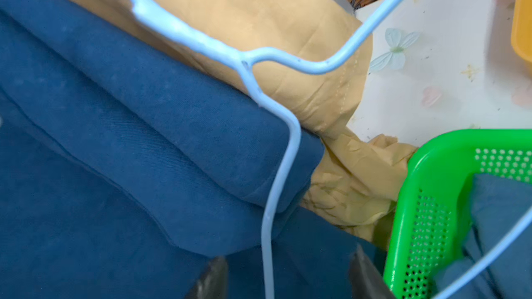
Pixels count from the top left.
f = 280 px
- Lateral offset direction of the green basket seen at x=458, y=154 relative to the TCP: left or right?
- Right
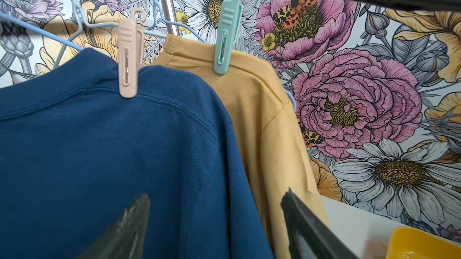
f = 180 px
- Lateral offset direction of the navy t-shirt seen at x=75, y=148 relative to the TCP: left or right?
- Left
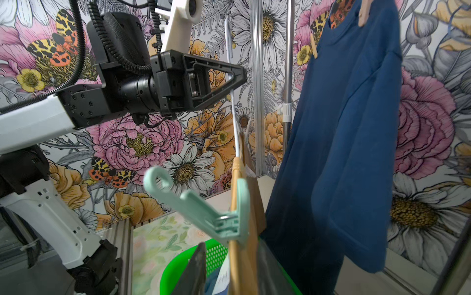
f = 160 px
- Lateral offset direction of the pink clothespin seen at x=363, y=14 relative to the TCP: left or right?
- Right
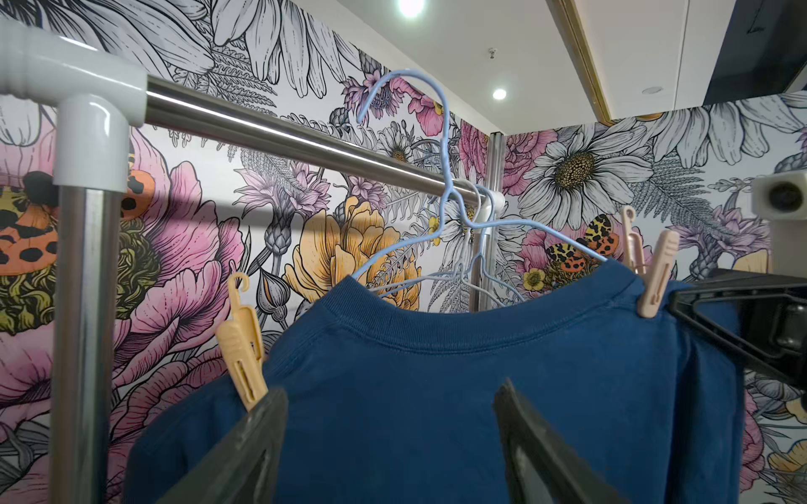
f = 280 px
- Lateral offset direction of the peach plastic spring clothespin seen at x=250, y=373 relative to the TCP: left or right?
- Left
